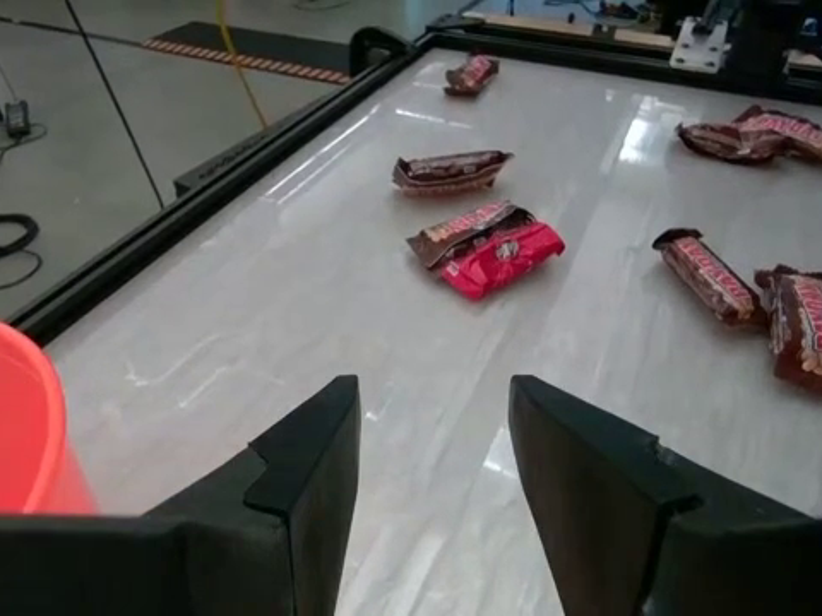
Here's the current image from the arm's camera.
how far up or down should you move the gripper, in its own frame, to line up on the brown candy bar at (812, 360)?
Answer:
Down: 67 mm.
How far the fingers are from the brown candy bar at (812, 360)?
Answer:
283 mm.
